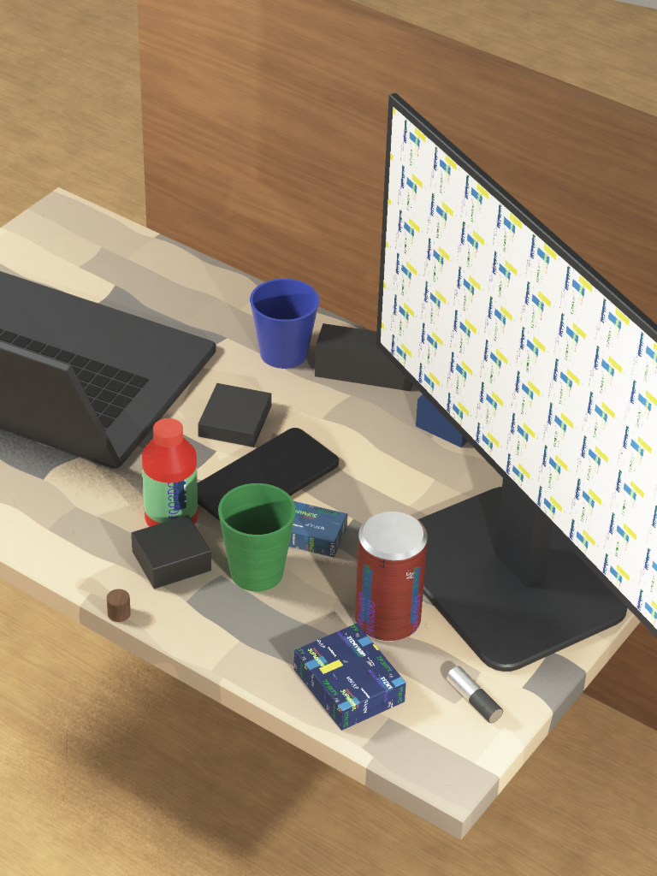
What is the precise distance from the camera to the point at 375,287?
2.645 metres

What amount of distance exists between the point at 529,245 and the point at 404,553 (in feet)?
1.062

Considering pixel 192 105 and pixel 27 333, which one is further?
pixel 192 105

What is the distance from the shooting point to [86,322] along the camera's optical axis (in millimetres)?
2397

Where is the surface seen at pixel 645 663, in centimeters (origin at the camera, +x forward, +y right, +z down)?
(273.4, 41.6, 29.6)

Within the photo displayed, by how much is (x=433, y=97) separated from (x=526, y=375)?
0.585m

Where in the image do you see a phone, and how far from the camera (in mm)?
[271, 465], 2230 mm

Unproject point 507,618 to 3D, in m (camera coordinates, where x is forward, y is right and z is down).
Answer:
(2.070, 0.178, 0.179)

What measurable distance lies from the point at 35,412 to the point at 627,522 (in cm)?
66.4

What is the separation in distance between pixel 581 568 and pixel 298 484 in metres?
0.313

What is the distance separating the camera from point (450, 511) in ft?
7.156

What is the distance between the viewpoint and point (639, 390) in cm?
177.8

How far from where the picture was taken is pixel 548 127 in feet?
7.662

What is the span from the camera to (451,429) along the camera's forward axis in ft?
7.431

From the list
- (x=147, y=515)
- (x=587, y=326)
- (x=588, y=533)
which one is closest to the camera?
(x=587, y=326)

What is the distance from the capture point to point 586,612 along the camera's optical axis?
207.9 centimetres

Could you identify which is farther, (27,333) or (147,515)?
(27,333)

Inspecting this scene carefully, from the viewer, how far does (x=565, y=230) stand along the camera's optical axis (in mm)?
2405

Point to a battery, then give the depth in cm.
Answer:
[475, 694], 198.5 cm
